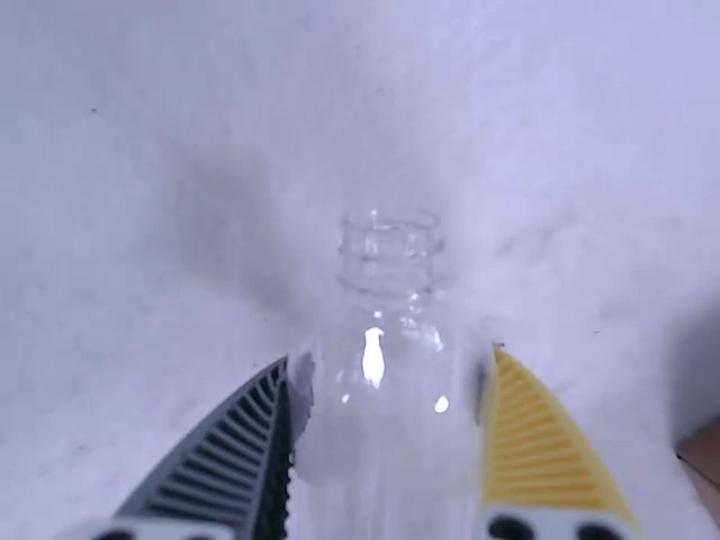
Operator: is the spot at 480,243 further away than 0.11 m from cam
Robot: Yes
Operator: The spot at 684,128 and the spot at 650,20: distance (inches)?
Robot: 1.3 in
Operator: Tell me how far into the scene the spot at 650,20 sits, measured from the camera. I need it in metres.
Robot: 0.143 m
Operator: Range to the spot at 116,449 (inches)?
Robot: 5.6 in
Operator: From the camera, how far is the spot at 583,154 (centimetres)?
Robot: 14.7 cm
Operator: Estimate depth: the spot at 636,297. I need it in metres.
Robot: 0.160 m
